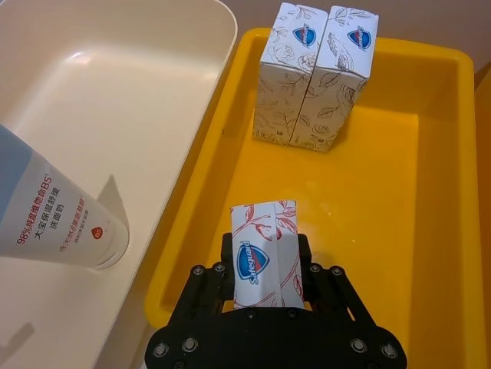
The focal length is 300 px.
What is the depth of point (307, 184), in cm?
26.9
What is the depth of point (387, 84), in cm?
26.4
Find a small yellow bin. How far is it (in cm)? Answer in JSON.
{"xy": [387, 201], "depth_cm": 25.6}
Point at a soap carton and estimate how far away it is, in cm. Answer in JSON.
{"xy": [341, 71], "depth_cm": 18.9}
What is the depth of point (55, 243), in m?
0.187
